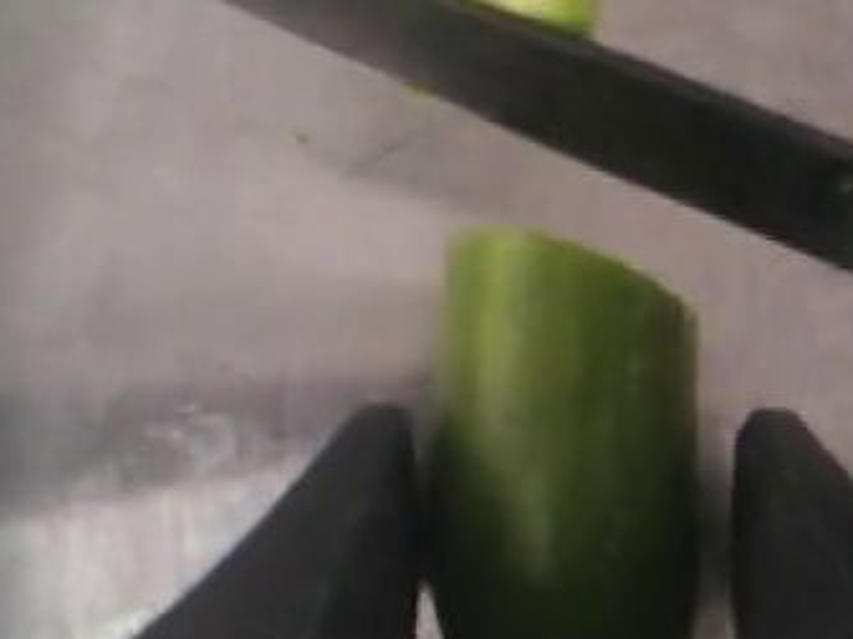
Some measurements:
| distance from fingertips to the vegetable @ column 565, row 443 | 0.02m |
